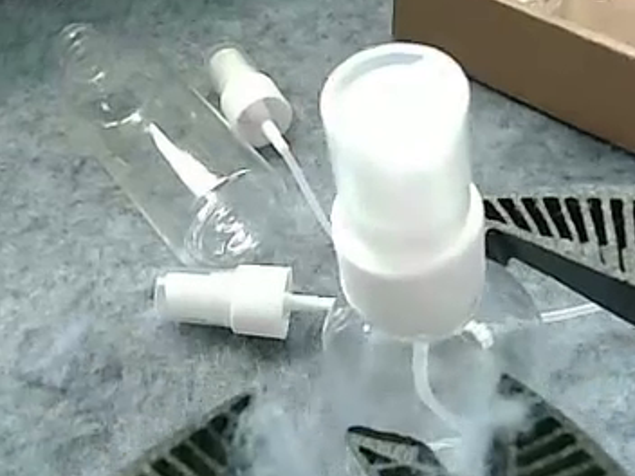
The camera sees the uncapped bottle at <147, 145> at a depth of 293mm.
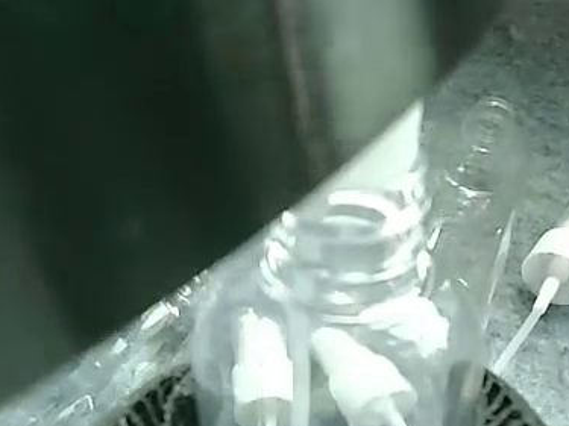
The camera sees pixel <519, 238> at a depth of 261mm.
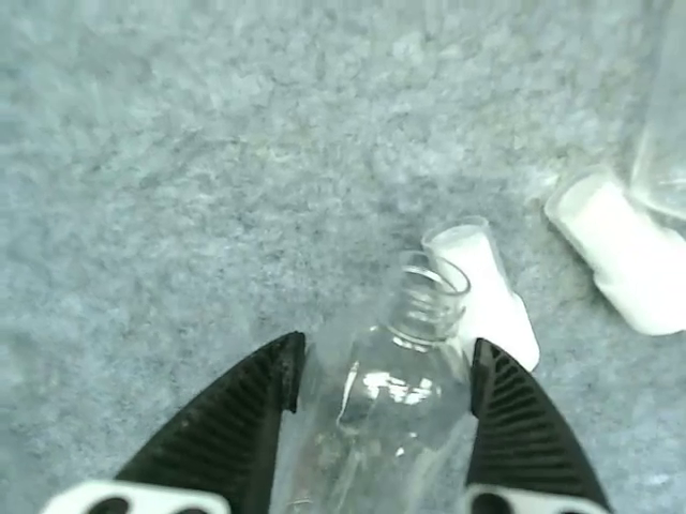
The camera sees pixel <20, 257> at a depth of 135mm.
